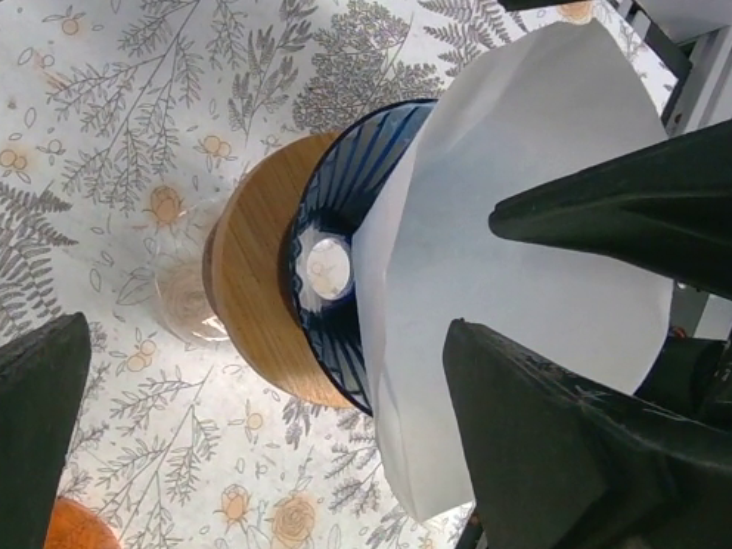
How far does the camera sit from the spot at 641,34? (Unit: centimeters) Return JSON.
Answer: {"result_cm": 55.3}
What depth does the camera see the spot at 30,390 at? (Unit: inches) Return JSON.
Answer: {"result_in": 4.3}
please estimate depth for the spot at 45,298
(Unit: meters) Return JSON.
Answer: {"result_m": 0.307}
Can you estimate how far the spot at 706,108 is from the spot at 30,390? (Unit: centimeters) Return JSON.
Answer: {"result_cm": 59.5}
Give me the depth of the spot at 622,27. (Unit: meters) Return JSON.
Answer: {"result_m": 0.525}
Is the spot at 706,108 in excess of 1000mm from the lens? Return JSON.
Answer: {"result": false}
